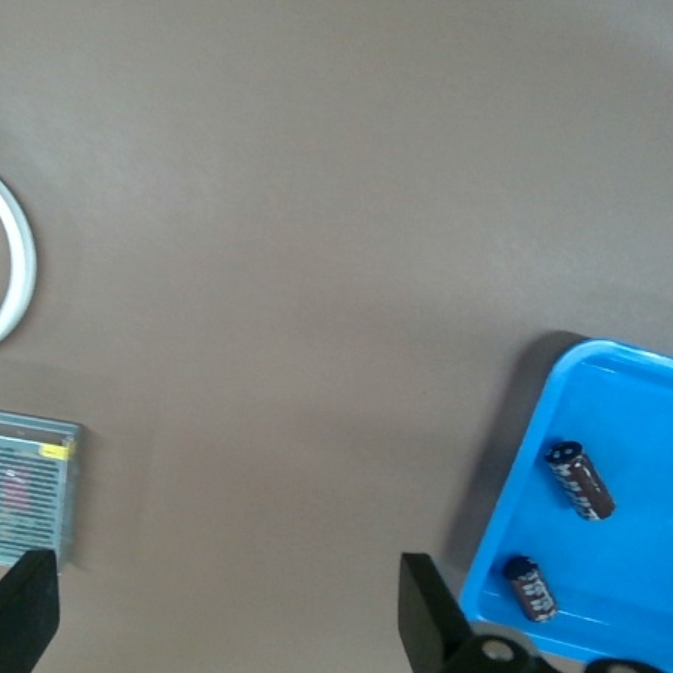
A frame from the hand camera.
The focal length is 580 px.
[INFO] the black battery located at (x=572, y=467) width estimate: 29 millimetres
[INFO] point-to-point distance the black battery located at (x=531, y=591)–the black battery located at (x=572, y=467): 111 millimetres
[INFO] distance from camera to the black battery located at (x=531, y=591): 473 millimetres
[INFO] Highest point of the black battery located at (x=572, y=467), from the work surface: 34 millimetres
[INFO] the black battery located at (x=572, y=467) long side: 69 millimetres
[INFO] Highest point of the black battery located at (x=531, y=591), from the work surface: 32 millimetres
